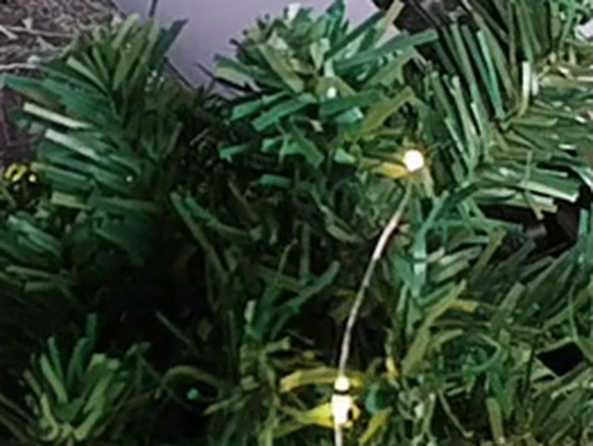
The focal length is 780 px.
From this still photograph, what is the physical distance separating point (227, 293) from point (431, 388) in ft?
0.13

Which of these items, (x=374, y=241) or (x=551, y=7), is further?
(x=551, y=7)

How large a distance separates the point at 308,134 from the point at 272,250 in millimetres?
22

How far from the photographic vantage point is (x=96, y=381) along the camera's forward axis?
0.445 ft

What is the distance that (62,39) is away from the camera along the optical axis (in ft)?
1.88

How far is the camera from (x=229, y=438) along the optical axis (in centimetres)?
12.7

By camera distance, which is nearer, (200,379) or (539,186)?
(200,379)

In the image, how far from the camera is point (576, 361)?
158mm

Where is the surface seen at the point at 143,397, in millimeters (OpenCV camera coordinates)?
(-28, 32, 138)

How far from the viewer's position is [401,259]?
0.433 feet

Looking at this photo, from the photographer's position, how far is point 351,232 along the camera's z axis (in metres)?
0.13

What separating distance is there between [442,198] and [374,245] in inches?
0.82

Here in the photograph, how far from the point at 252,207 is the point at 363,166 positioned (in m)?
0.02

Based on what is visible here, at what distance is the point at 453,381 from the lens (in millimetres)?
135

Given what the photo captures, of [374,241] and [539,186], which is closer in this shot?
[374,241]

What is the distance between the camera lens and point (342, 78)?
0.14 m

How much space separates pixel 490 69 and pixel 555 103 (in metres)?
0.02

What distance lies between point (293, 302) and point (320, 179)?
2.1cm

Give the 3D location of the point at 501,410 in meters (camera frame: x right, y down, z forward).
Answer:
(0.040, 0.035, 0.144)

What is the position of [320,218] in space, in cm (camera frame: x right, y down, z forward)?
(0.4, -0.1, 13.7)

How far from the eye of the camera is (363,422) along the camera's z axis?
4.88 inches
